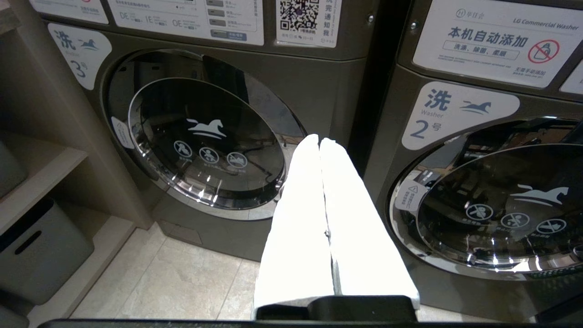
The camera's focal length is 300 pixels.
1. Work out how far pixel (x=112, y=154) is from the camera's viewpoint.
It's about 88.0 cm away.
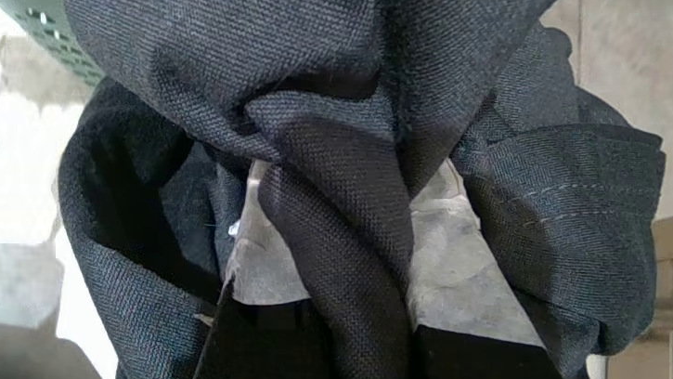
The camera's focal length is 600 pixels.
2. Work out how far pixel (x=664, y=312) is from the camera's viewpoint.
It's about 46.8 cm away.
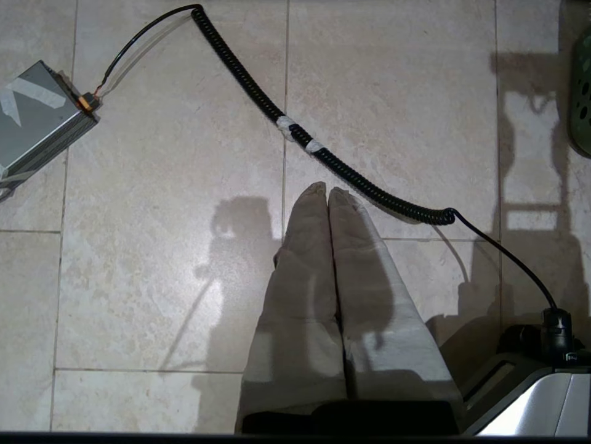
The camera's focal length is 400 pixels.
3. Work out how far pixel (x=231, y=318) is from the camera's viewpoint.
It's about 59.5 cm away.
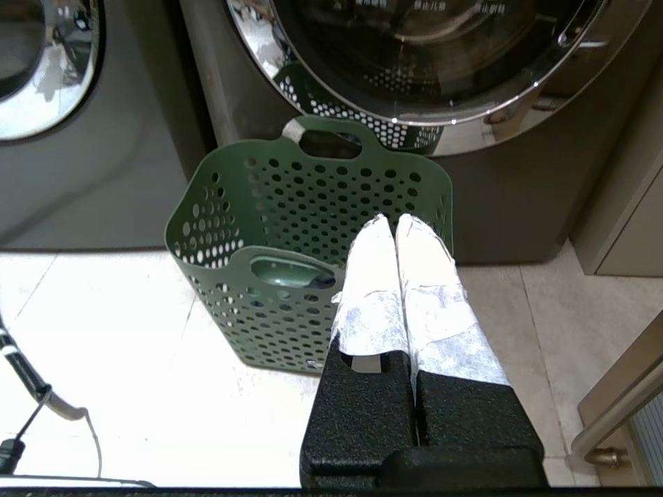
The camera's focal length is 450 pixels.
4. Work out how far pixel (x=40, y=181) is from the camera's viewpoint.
It's about 83.0 cm away.
